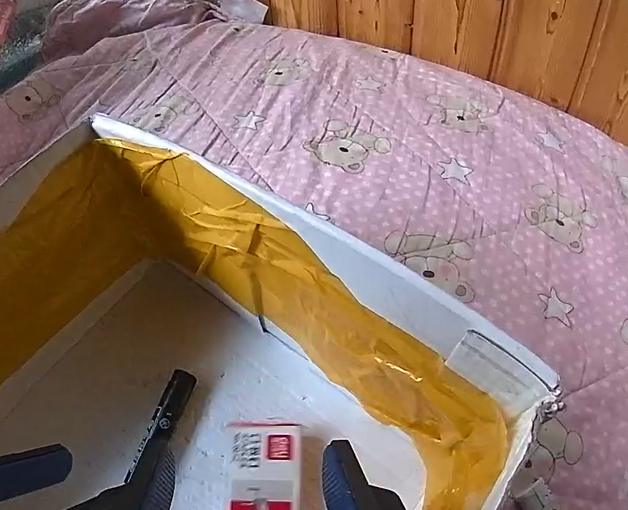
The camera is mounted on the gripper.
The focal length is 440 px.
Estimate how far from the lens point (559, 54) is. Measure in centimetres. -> 36.3 cm
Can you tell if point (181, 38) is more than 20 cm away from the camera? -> yes
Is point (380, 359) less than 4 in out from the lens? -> no
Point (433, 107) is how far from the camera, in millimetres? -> 388 mm
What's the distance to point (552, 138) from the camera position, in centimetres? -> 36.9 cm
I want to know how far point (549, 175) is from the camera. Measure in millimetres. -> 339 mm
